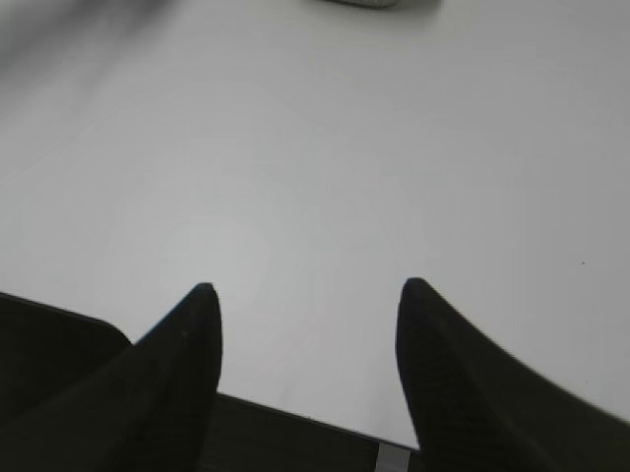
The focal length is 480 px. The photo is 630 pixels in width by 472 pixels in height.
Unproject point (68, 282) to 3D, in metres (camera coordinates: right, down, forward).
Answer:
(-0.175, 0.046, 0.343)

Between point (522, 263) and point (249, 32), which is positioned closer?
point (522, 263)

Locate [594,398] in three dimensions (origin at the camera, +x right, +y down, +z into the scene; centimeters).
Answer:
(18.2, 11.9, 31.9)

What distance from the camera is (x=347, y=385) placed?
316 millimetres

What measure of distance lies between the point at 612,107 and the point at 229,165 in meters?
0.347

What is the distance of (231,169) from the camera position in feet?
1.293

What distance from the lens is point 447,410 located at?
0.285 feet

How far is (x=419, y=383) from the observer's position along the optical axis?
103 millimetres

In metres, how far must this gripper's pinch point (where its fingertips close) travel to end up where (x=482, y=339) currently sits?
0.044

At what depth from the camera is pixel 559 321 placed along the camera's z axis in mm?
343

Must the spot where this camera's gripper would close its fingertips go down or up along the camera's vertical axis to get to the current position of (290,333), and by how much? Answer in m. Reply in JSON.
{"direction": "down", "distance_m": 0.054}

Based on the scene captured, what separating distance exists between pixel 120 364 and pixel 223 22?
0.456 metres

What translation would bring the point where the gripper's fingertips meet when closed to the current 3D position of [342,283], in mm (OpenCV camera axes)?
(19, 22, 229)

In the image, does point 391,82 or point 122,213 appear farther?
point 391,82

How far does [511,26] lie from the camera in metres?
0.489

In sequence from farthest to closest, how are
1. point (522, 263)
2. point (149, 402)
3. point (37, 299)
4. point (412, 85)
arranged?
point (412, 85) → point (522, 263) → point (37, 299) → point (149, 402)

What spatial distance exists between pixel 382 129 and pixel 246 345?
0.215 meters

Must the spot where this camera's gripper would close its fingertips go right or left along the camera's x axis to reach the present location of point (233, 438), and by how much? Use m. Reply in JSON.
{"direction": "left", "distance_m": 0.051}

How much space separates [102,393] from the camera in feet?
0.241

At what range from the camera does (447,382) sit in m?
0.087

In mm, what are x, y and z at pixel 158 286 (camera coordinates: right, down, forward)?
(-112, 49, 344)

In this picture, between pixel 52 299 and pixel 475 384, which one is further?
pixel 52 299

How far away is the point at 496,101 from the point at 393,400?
0.281 m

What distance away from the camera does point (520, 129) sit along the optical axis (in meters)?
0.425

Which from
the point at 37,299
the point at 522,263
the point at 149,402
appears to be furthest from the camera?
the point at 522,263

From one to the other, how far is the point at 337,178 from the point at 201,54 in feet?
0.608

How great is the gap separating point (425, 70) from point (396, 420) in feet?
1.018
